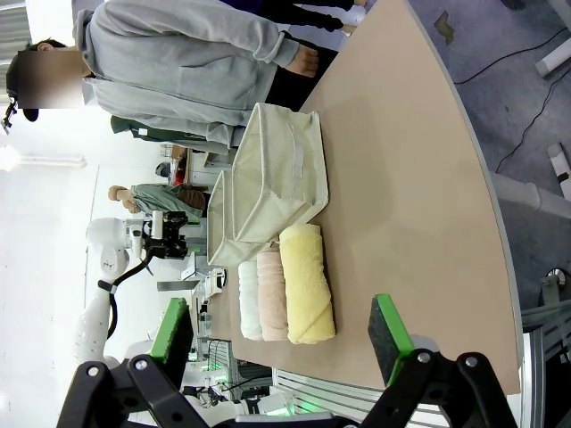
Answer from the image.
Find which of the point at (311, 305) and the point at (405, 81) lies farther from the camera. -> point at (311, 305)
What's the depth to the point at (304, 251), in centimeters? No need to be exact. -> 57
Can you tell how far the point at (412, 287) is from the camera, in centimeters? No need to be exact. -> 38
